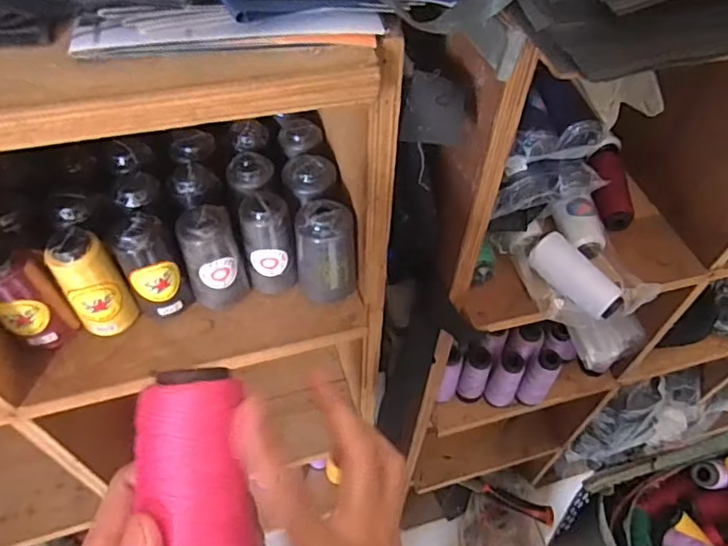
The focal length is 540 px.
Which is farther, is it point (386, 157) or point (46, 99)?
point (386, 157)

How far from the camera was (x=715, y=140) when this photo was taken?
0.594 metres

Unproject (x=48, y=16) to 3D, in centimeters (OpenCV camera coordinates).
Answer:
(-17.7, -14.5, 31.7)

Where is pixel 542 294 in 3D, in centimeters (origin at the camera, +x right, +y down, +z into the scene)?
(19.5, 2.3, 58.0)

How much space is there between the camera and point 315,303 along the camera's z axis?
0.555m

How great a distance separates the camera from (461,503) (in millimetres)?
1292

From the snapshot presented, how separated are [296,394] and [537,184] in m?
0.492

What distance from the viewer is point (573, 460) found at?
1.095m

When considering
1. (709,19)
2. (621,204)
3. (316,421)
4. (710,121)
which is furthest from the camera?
(316,421)

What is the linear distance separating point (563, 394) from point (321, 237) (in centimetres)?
59.0

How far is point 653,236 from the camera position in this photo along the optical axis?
69.0 centimetres

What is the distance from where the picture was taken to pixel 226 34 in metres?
0.317

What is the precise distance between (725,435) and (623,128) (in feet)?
1.382

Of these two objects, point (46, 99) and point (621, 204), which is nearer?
point (46, 99)

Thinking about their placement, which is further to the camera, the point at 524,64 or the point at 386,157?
the point at 386,157

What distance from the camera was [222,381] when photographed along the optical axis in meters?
0.229

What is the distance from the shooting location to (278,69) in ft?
1.025

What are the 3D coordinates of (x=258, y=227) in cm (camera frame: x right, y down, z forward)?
(-9.4, -4.1, 49.9)

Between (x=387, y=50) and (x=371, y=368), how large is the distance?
431mm

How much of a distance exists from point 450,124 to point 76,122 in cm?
23.4

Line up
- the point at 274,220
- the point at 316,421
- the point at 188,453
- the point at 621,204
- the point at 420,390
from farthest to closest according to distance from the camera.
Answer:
1. the point at 316,421
2. the point at 420,390
3. the point at 621,204
4. the point at 274,220
5. the point at 188,453

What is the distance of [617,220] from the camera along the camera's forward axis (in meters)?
0.665

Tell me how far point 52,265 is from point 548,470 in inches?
43.68
